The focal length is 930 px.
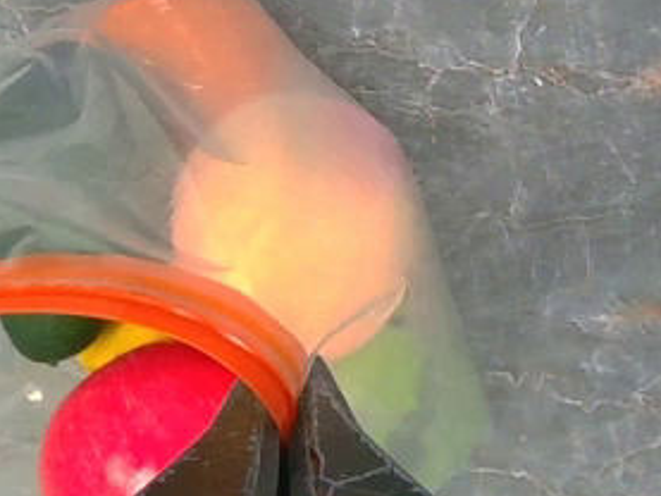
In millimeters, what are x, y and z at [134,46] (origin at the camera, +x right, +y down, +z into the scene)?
(-77, -79, 362)

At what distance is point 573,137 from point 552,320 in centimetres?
7.8

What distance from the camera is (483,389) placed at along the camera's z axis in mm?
396

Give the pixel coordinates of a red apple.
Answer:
(120, 425)

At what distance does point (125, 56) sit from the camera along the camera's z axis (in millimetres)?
361

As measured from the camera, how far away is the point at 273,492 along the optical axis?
0.313 feet

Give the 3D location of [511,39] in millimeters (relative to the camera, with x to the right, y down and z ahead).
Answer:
(76, -87, 394)

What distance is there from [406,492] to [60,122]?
301 millimetres

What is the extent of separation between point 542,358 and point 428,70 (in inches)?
5.16

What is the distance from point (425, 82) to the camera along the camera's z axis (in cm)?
39.0

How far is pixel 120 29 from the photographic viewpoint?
366 millimetres

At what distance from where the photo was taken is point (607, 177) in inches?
15.74

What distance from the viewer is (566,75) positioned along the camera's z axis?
1.301 feet

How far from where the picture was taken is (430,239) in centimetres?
39.1
